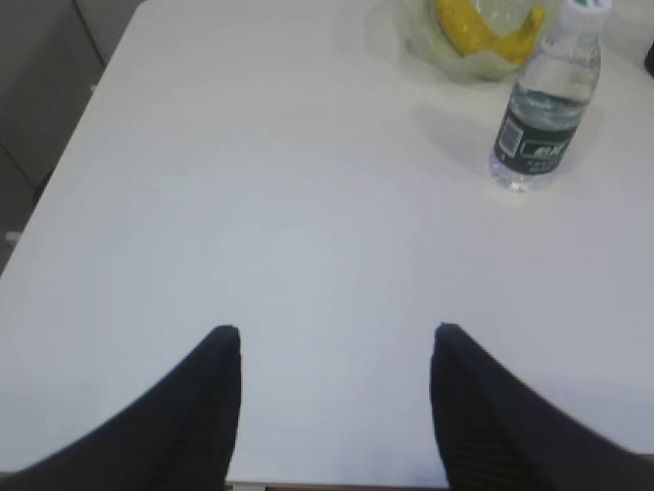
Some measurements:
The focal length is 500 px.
- lateral/vertical alignment correction for the bottle at (553, 92)
[cm] Roughly is fine.
- right by 16 centimeters, up by 3 centimeters
- How far should I advance the hand so its fingertips are level with the bottle at (553, 92)? [cm] Roughly is fine.
- approximately 29 centimeters
